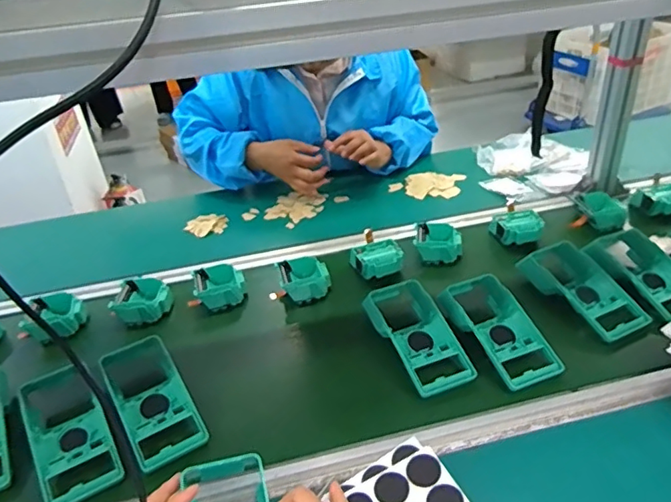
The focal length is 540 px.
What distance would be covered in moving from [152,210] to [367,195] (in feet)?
1.538

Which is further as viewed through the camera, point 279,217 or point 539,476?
point 279,217

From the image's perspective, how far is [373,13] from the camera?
0.372 metres

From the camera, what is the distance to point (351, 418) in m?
0.651

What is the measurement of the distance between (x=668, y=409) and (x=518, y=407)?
0.165 metres

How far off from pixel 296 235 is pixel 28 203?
121.4 centimetres

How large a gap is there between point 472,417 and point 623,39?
0.690 meters

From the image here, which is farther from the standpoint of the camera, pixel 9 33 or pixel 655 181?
pixel 655 181

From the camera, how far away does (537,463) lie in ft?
1.870

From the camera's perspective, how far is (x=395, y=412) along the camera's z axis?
2.143 feet

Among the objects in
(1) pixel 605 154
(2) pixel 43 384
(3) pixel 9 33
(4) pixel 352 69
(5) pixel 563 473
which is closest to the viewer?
(3) pixel 9 33

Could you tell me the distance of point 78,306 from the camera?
2.767 ft

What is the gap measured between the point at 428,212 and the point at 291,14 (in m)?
0.754

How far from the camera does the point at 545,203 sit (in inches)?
41.82

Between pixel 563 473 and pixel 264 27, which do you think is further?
pixel 563 473

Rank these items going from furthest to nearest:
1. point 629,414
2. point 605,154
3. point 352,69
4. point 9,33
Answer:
point 352,69, point 605,154, point 629,414, point 9,33

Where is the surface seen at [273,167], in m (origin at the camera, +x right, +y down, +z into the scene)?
(-0.130, -0.174, 1.118)

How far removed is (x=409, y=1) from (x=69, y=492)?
1.919 ft

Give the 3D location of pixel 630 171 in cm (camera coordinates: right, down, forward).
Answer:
(64.2, -17.4, 117.1)

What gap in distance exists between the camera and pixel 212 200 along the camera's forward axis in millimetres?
1186

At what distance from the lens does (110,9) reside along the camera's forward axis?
33.9 cm

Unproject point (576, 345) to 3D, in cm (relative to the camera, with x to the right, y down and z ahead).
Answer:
(33.1, 13.0, 73.8)

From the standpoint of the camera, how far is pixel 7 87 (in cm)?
34.2
